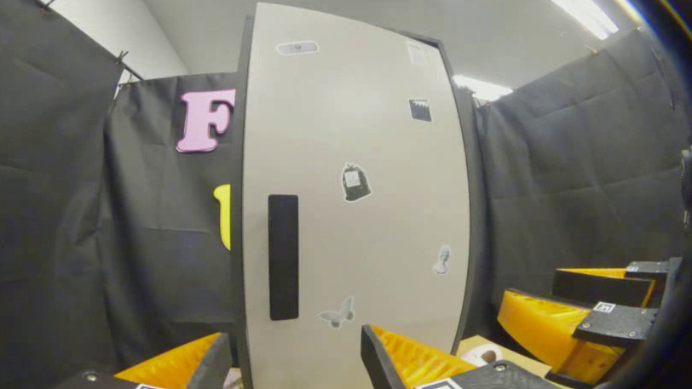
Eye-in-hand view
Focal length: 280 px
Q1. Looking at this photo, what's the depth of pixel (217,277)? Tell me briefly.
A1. By my estimate, pixel (217,277) is 92.6 centimetres from the camera.

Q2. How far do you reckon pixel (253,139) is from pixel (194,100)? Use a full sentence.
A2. A straight line from pixel (253,139) to pixel (194,100) would be 97.4 centimetres long.

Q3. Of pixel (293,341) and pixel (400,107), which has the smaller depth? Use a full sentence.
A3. Between pixel (400,107) and pixel (293,341), the nearer to the camera turns out to be pixel (293,341).

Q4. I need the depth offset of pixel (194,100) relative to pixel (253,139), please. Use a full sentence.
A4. Pixel (194,100) sits deeper in the scene than pixel (253,139), by 68.3 centimetres.

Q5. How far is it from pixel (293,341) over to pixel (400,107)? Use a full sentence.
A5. Measured point to point, pixel (293,341) and pixel (400,107) are 49.5 centimetres apart.

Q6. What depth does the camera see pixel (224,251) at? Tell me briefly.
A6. The camera sees pixel (224,251) at a depth of 96.5 centimetres.

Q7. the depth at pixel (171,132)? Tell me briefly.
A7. The picture puts pixel (171,132) at a depth of 102.3 centimetres.

